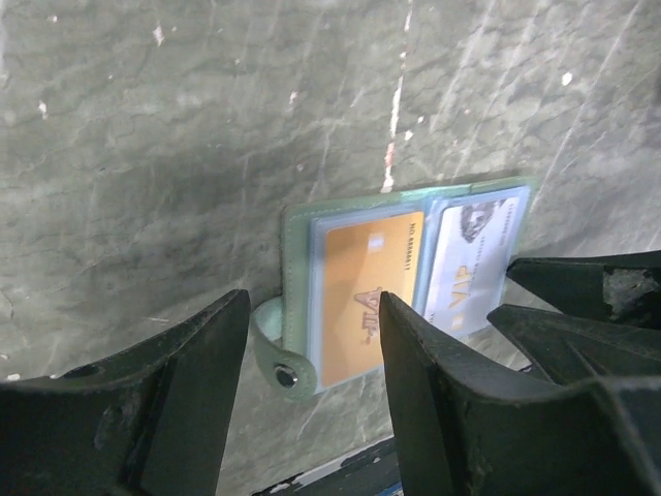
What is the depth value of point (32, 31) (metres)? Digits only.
0.103
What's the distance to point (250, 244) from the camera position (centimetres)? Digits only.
16.1
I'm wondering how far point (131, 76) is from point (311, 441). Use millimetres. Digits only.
203
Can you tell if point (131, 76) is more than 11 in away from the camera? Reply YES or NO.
NO.
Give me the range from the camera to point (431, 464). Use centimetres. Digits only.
7.6
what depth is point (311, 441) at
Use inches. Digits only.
9.1
